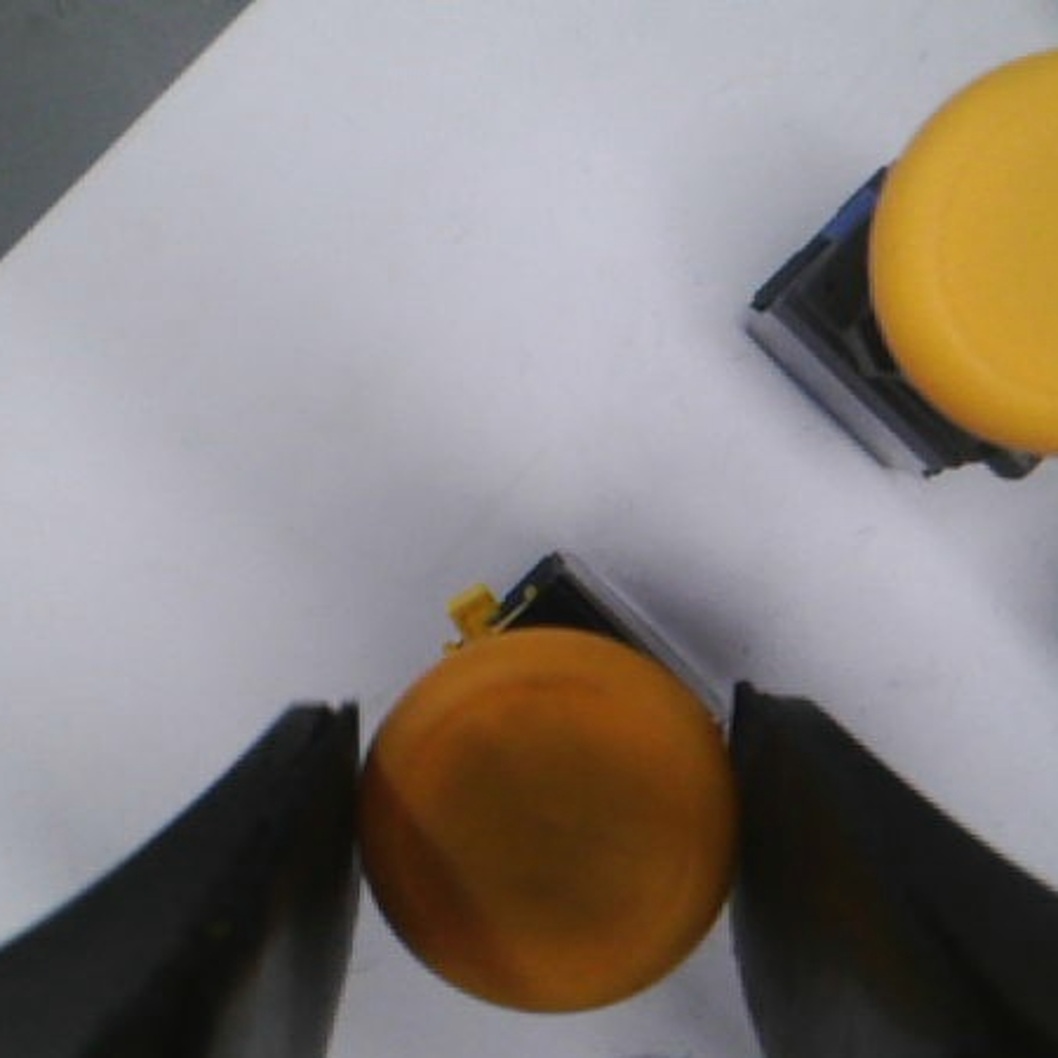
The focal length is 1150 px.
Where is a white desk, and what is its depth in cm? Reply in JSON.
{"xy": [257, 424], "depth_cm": 18.8}
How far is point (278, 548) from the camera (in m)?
0.188
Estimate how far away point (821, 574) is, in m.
0.185
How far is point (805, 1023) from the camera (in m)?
0.099
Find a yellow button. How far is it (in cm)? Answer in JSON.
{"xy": [544, 814], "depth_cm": 11.2}
